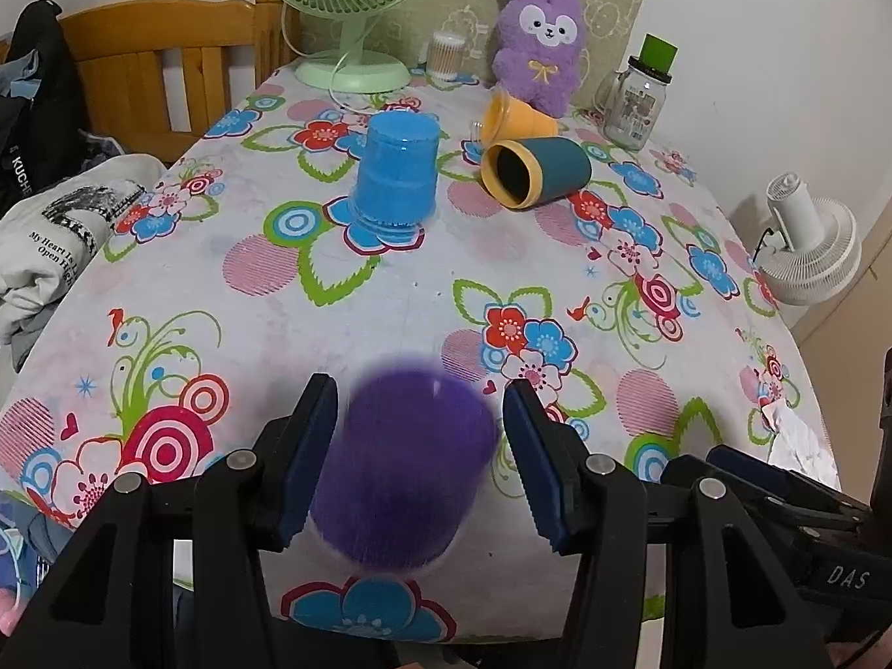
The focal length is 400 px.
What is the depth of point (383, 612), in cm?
13.7
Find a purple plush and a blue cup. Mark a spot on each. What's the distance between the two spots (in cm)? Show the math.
Purple plush: at (541, 29), depth ≈ 48.6 cm
Blue cup: at (393, 197), depth ≈ 29.1 cm
Offset in the image plane ≈ 36.9 cm
Depth offset = 48.6 − 29.1 = 19.5 cm
Total distance = √(offset in the image plane² + depth offset²) = √(36.9² + 19.5²) = 41.7 cm
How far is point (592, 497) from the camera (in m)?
0.069
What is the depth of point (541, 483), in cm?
8.0
